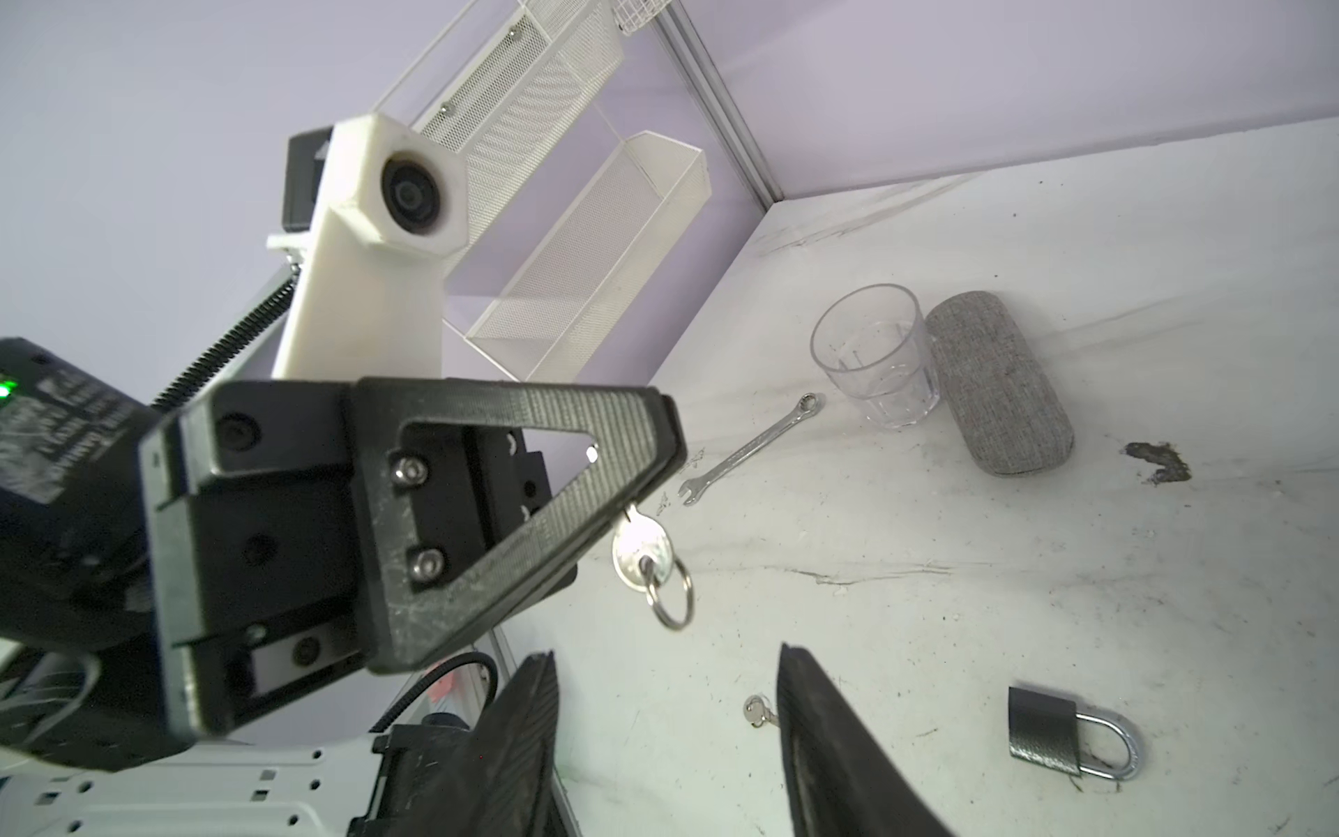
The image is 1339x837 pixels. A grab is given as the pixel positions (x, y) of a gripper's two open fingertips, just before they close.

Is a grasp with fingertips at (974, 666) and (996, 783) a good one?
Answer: No

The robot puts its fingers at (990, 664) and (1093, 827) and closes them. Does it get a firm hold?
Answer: Yes

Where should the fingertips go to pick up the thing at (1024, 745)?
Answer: [[1066, 679], [1077, 806]]

